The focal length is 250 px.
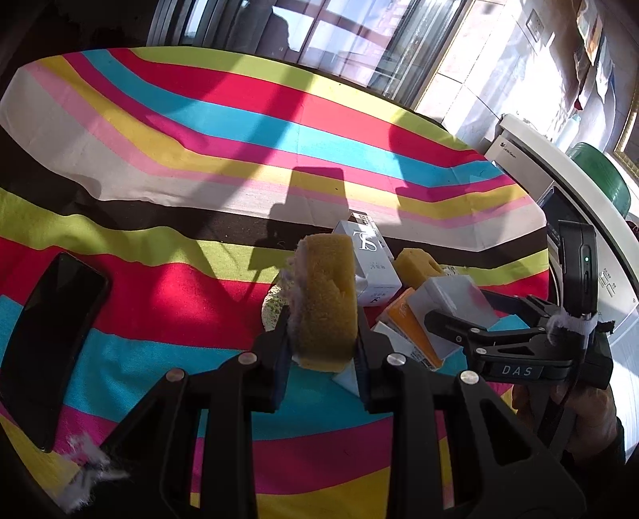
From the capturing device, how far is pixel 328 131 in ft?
1.339

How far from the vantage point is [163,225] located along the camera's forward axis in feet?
0.651

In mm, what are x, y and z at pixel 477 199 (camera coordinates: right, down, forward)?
(329, -112, 444)

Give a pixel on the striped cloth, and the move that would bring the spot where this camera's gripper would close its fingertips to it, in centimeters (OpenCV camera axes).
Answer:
[167,296], offset (-11.2, -0.3, 2.2)

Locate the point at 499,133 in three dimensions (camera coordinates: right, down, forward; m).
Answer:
(0.529, -0.353, 0.537)

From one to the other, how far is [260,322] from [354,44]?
678 mm

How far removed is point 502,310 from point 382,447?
17.6 centimetres

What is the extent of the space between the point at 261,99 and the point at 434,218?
1.265 feet

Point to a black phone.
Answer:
(48, 343)

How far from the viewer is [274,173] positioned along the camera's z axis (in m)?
0.337

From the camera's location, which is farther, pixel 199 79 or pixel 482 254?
pixel 482 254

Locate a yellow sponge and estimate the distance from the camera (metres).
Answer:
[325, 300], 0.101 metres

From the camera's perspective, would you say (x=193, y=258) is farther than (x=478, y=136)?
No

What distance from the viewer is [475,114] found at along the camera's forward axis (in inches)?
18.97

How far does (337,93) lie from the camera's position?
389mm

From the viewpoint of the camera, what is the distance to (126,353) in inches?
4.48

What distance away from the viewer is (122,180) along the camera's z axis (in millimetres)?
204

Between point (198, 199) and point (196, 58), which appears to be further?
point (196, 58)

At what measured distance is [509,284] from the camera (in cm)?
39.6

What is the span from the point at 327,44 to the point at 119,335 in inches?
28.56
